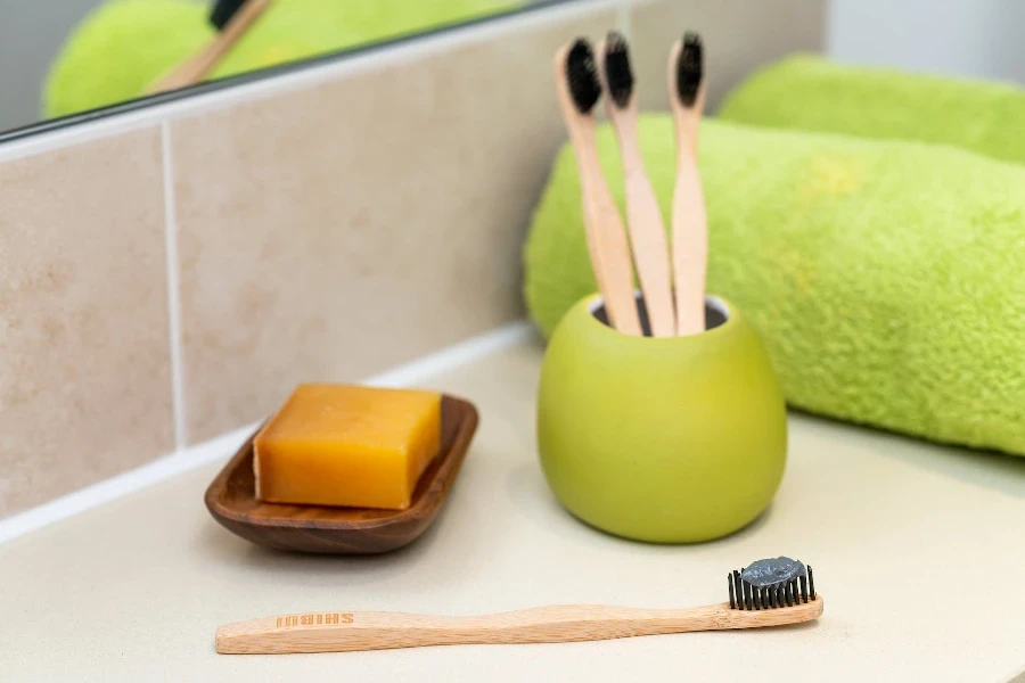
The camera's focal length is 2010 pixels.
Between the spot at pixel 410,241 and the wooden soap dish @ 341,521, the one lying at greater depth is the spot at pixel 410,241.
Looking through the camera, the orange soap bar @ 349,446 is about 27.1 in away.
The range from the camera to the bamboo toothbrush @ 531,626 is 25.6 in.
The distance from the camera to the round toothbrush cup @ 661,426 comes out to 27.0 in.
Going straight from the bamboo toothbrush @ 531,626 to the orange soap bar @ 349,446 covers 3.6 in.
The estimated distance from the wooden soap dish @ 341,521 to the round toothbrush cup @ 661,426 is 4.5 in.
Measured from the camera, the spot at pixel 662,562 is 27.5 in away.
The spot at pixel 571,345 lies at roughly 27.9 in from the camera.
